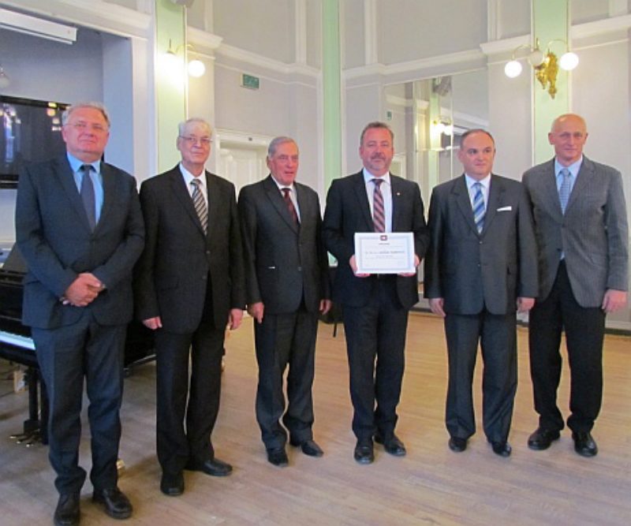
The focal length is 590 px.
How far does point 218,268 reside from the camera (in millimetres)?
2549

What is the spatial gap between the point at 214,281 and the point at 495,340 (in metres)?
1.39

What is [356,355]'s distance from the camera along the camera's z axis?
2848 millimetres

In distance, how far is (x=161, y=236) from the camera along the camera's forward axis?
8.05ft

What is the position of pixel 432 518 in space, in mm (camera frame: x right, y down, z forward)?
(463, 1010, 2338)

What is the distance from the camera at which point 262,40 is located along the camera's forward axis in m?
7.46

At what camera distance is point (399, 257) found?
106 inches

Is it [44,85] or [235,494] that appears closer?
[235,494]

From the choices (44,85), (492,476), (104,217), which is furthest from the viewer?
(44,85)

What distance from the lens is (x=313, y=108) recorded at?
8.15 m

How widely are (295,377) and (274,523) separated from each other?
74cm

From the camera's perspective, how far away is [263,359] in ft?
9.25

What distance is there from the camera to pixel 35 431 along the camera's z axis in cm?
324

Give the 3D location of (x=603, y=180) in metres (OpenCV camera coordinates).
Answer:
(1.37, -0.39, 2.81)

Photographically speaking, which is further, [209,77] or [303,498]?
[209,77]

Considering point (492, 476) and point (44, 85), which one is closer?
point (492, 476)

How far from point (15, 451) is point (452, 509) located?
87.4 inches

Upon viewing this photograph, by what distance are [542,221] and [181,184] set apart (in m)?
1.72

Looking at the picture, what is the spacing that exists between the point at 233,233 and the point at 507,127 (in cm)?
516

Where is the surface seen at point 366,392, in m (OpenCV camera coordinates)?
(0.25, 0.63, 2.87)

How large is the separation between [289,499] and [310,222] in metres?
1.24

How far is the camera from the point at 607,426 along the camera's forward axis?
334 centimetres

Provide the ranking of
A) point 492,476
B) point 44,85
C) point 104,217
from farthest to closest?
point 44,85 > point 492,476 > point 104,217
